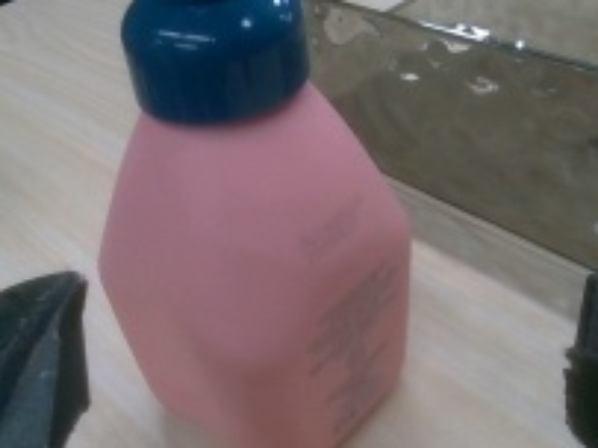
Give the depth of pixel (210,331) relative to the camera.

About 0.142 meters.

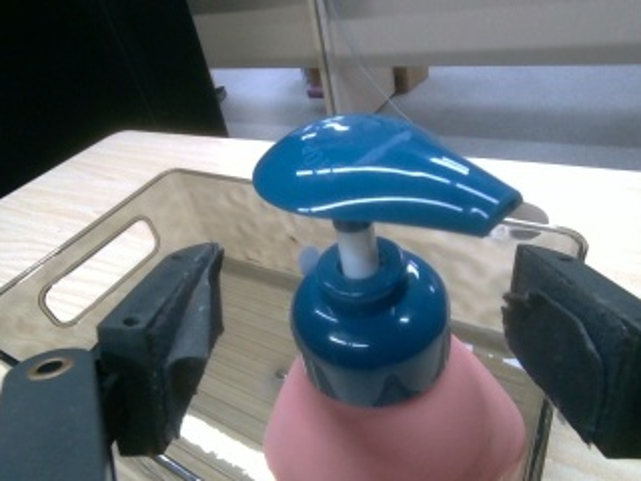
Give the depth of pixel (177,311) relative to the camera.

About 0.076 meters.

